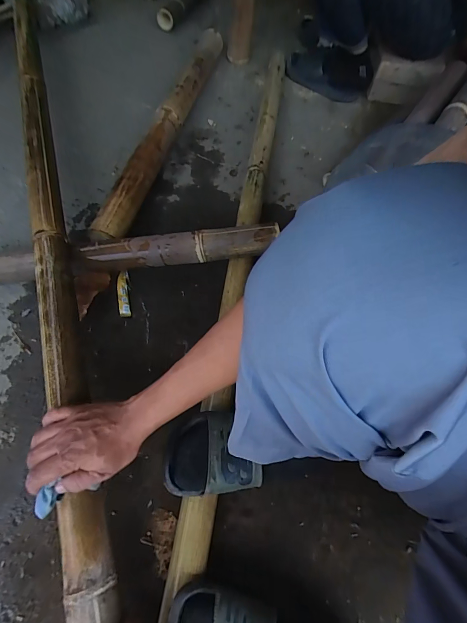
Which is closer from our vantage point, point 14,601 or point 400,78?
point 14,601

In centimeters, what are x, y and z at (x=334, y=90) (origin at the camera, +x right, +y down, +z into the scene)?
(37.4, -81.4, 125.2)

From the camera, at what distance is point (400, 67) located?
3.734 feet

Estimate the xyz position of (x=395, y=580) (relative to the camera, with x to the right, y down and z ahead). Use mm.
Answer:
(248, 413, 521)

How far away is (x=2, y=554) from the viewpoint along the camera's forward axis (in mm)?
510

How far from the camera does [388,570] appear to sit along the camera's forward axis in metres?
0.527

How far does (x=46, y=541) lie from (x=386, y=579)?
1.728ft

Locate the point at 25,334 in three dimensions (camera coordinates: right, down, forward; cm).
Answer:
(-43.0, 4.7, 70.1)

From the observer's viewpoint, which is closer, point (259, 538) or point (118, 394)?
point (259, 538)

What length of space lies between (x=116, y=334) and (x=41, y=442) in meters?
0.285

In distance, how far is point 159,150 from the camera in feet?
2.972

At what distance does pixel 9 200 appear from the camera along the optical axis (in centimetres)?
90.7

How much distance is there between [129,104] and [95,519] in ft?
4.345

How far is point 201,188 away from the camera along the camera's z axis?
0.956m

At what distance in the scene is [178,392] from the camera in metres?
0.429

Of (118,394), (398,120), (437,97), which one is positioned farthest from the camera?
(398,120)

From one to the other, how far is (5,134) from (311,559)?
1.405 metres

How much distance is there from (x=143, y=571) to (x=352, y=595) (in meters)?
0.323

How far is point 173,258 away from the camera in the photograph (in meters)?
0.712

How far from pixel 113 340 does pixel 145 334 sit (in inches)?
2.56

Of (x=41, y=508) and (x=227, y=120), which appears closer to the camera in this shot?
(x=41, y=508)

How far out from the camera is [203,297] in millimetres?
766

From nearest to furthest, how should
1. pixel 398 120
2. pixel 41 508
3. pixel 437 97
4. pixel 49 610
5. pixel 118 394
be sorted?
pixel 41 508
pixel 49 610
pixel 118 394
pixel 437 97
pixel 398 120
